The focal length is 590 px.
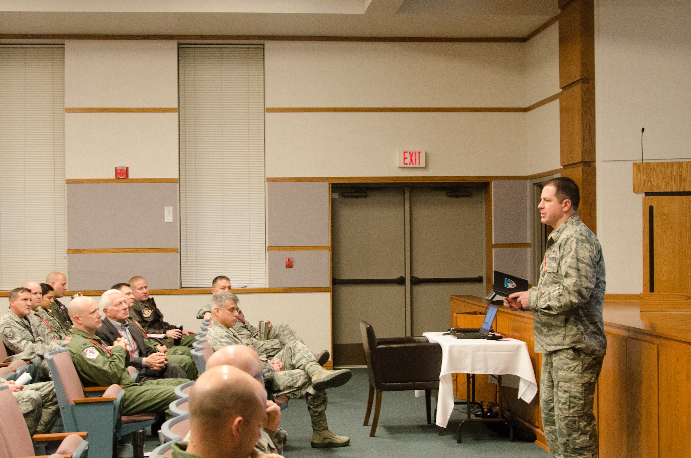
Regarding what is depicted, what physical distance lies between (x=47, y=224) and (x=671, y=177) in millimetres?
6547

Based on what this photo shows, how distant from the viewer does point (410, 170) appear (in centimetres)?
716

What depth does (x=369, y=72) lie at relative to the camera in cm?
714

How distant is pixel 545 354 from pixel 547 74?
4.45m

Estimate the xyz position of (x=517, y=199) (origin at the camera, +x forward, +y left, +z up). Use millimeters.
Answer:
(7238, -2115, 365)

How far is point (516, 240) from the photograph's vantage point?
7.21 m

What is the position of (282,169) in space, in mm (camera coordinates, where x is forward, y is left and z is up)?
(7039, 757, 705)

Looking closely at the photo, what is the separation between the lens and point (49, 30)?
6.82 metres

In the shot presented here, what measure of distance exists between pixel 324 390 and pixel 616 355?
2.05 m

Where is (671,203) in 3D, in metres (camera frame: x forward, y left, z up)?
(3.61, -2.00, 0.16)

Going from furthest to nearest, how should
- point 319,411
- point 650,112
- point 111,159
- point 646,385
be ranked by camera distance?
point 111,159
point 650,112
point 319,411
point 646,385

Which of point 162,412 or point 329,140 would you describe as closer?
point 162,412

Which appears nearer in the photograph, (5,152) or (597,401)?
(597,401)

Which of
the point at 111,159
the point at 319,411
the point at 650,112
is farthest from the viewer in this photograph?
the point at 111,159

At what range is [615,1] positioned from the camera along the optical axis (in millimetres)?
5809

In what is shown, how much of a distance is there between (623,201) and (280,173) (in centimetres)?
374

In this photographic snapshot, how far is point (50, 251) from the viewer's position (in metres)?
7.04

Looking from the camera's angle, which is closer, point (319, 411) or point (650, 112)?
point (319, 411)

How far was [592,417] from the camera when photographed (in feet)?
9.91

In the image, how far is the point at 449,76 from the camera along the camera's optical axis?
7223 millimetres

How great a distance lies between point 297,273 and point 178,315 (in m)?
1.46

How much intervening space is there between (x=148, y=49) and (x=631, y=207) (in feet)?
18.3

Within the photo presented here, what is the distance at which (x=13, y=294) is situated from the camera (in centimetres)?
486
